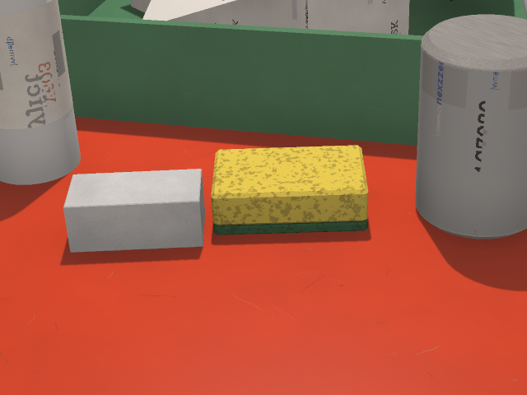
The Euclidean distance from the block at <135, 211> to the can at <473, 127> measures 8 in.
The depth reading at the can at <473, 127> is 22 in.
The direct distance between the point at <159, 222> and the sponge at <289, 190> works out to 3 in.
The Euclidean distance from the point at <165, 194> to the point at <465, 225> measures 7 in.
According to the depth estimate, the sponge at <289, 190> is 23 in from the camera.
